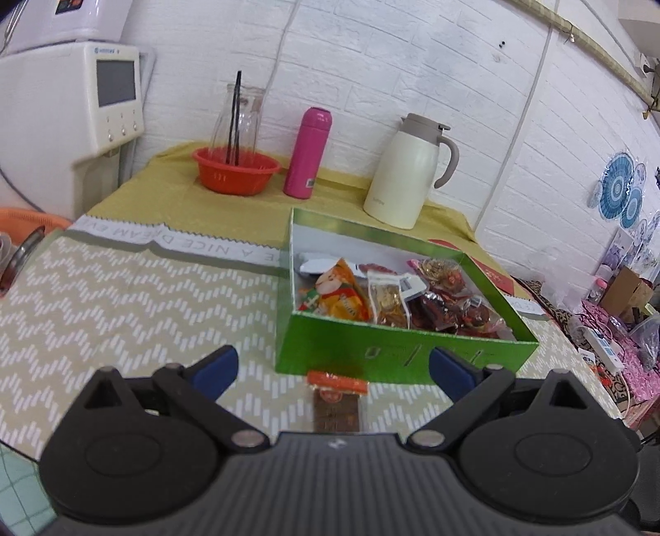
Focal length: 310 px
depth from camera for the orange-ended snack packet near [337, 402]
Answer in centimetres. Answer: Approx. 22.7 centimeters
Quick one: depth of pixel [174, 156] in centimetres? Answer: Approx. 58.7 centimeters
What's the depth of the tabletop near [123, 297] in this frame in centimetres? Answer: Approx. 24.4 centimeters
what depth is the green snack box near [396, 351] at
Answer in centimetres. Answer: Approx. 24.3 centimeters
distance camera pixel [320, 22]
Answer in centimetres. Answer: Approx. 50.3 centimeters
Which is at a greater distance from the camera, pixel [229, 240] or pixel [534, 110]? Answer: Pixel [534, 110]
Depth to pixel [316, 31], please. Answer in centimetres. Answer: Approx. 51.3 centimeters
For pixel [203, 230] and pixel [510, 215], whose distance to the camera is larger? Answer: Pixel [510, 215]
